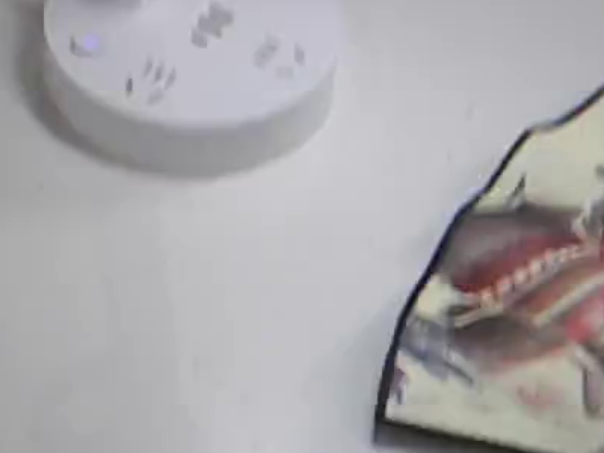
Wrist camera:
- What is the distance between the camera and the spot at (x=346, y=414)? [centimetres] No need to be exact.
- 56 cm
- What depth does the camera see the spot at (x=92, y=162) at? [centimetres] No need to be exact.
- 64 cm
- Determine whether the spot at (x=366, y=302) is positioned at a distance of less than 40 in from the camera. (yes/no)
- yes
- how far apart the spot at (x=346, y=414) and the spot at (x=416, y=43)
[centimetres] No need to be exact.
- 23 cm
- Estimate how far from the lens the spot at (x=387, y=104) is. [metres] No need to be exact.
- 0.68 m
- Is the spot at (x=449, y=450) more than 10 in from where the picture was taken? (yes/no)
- yes
